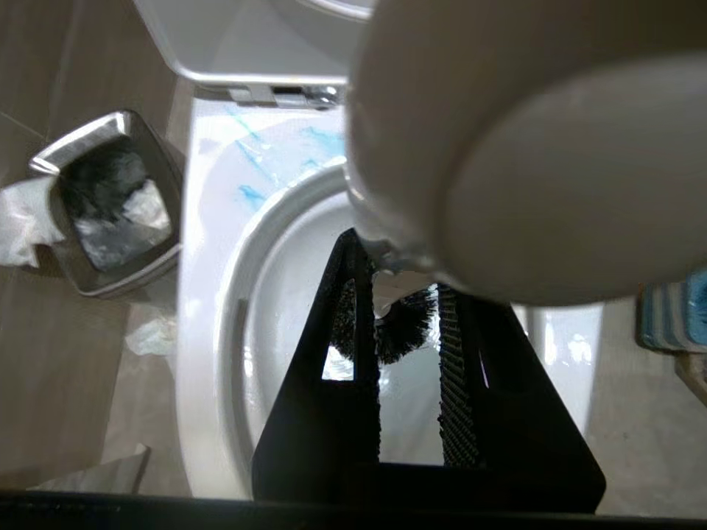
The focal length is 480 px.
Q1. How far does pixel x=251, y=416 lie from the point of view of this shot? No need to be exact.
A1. 47 cm

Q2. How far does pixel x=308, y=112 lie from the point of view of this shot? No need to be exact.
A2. 46 cm

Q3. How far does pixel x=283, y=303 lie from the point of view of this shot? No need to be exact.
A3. 53 cm

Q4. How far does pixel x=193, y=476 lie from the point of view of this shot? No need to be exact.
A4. 41 cm

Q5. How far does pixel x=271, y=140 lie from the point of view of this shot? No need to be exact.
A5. 46 cm

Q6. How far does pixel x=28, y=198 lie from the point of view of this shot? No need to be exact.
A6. 59 cm

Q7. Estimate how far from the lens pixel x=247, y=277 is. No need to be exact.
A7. 47 cm

